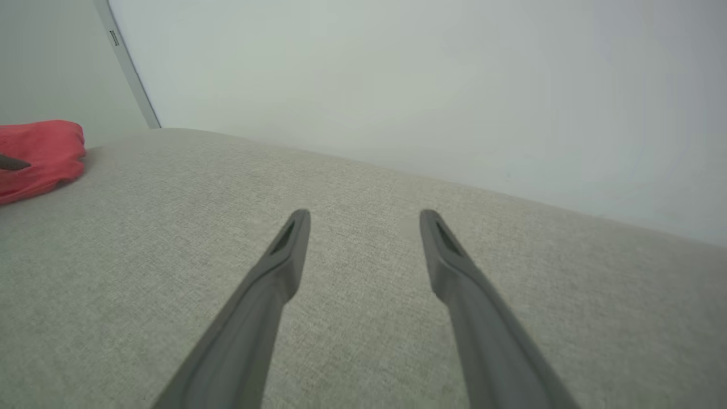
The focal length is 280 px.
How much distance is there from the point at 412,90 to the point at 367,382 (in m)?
0.39

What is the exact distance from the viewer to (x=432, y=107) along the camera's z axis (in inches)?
16.42

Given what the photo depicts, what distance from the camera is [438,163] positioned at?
18.05 inches

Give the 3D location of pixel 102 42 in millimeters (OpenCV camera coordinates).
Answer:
(-681, -417, 687)

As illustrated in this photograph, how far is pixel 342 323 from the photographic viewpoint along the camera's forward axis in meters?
0.15

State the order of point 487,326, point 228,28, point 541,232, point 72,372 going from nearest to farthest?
1. point 487,326
2. point 72,372
3. point 541,232
4. point 228,28

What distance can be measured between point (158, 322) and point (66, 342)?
0.05 m

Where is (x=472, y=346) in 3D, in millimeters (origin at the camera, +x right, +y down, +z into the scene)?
(25, 33, 63)

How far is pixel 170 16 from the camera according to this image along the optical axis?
60.1 centimetres

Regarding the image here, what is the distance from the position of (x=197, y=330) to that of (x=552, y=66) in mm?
430

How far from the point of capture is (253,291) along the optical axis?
73 mm

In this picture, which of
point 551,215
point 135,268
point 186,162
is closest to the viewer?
point 135,268

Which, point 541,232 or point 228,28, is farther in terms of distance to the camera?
point 228,28

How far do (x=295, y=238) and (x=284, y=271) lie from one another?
0.043 feet

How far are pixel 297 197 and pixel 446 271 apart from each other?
0.20m

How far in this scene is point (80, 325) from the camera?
0.15 metres

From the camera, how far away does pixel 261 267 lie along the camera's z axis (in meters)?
0.08

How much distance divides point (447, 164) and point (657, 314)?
32.8cm

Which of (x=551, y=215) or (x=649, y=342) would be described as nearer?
(x=649, y=342)

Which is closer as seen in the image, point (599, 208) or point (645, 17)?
point (645, 17)

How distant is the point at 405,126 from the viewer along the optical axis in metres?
0.46

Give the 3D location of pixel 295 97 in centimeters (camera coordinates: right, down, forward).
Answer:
(-12.9, -20.2, 53.8)

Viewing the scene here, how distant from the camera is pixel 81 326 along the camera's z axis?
153 mm
